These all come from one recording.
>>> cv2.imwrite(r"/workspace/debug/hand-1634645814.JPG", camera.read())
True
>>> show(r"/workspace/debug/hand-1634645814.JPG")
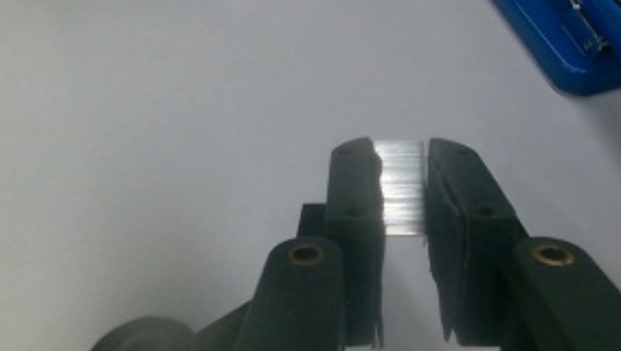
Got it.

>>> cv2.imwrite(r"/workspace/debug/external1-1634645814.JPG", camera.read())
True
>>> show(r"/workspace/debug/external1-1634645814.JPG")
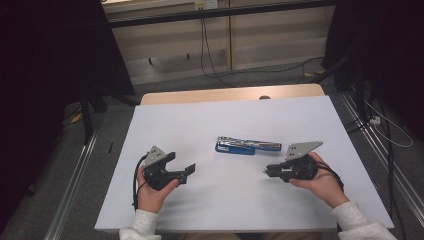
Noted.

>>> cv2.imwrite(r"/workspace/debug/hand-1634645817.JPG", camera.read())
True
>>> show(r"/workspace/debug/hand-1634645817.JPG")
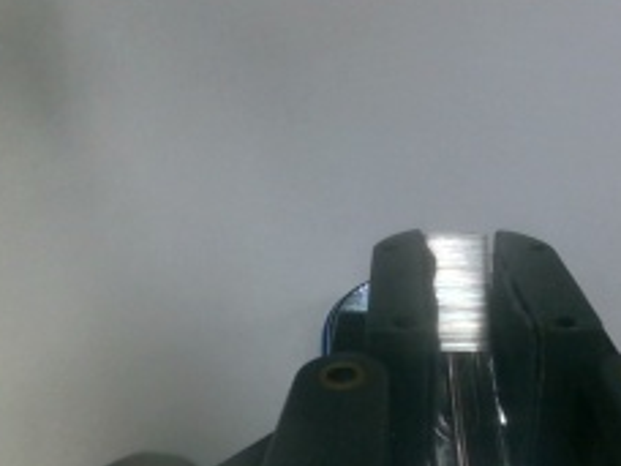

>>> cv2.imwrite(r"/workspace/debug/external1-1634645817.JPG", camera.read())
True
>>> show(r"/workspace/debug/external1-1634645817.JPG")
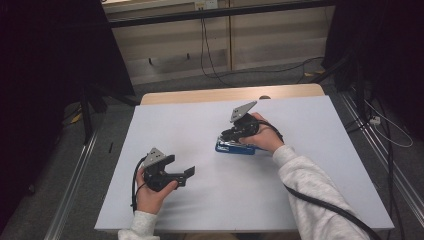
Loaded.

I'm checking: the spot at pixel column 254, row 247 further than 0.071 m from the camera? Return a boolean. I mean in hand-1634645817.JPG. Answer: true
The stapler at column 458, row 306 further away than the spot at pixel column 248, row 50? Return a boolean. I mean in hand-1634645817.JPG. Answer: false
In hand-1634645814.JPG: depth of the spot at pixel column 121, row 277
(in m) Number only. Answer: 0.158
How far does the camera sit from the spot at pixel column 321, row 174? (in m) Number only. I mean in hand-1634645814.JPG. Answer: 0.166
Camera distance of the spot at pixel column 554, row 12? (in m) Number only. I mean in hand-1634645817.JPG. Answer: 0.222
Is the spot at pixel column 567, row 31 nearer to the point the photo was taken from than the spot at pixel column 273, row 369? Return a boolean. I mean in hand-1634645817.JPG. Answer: false
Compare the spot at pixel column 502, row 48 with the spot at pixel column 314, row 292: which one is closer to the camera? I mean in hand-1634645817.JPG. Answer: spot at pixel column 314, row 292
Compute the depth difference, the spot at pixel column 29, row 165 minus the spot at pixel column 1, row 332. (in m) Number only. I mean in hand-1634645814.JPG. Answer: 0.033
